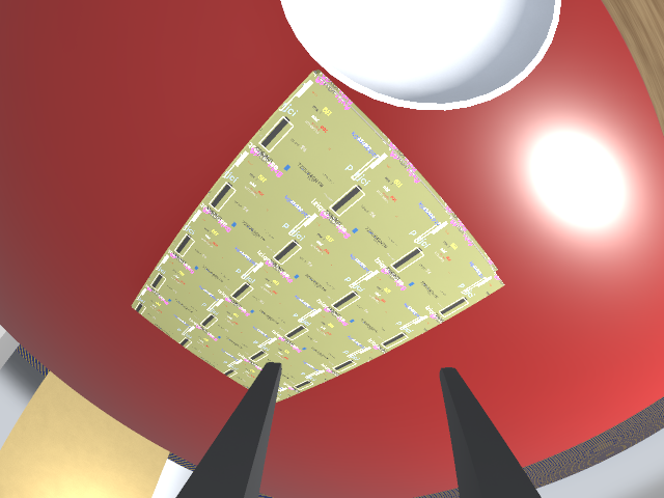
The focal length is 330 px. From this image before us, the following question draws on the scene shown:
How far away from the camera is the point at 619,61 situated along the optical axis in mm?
118

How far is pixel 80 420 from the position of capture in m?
1.296

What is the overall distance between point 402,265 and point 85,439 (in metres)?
2.029

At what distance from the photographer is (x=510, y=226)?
0.621 ft

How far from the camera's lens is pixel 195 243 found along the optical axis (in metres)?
0.206

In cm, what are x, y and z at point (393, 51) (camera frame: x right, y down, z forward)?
(3.0, -9.5, 13.9)

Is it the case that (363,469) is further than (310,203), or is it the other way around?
(363,469)

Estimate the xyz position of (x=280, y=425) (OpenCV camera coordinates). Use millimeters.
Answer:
(-65, 224, 378)

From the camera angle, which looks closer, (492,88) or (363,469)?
(492,88)

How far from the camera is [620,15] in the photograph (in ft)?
0.889

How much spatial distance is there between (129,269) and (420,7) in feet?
0.949

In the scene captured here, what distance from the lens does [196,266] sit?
0.217m

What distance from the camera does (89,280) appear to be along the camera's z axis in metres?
0.276

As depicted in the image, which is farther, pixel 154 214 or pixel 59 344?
pixel 59 344

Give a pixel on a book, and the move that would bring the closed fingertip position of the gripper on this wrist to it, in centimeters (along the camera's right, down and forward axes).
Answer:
[314,251], offset (-2.3, -5.2, 5.8)

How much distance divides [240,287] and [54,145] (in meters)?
0.198

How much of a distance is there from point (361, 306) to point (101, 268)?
0.797 feet

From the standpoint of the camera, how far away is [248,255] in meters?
0.206
